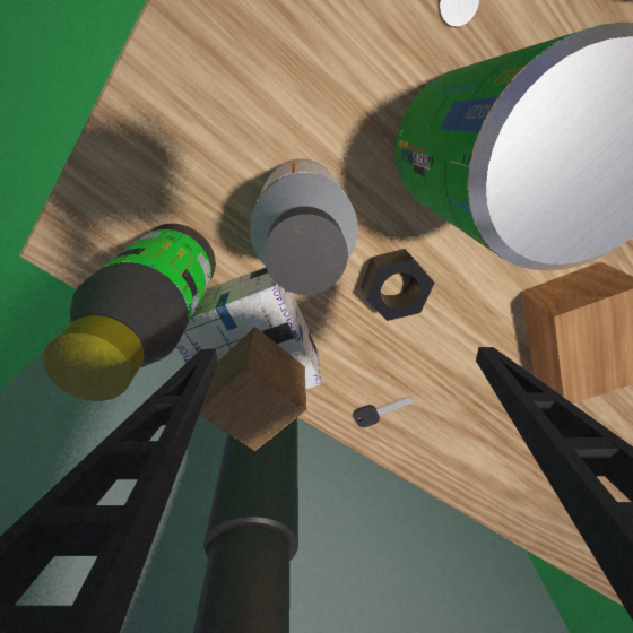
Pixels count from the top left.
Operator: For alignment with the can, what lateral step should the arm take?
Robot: 6 centimeters right
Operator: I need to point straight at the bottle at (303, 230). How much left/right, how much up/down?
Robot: 1 centimeter left, then 4 centimeters up
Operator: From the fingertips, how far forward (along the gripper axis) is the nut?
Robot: ~12 centimeters
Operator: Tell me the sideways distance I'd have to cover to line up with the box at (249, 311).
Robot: 5 centimeters left
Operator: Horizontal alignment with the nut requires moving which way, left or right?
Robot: right
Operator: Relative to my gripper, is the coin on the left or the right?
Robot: right
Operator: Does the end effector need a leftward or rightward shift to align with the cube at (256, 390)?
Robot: left
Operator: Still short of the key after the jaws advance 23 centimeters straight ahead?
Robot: no
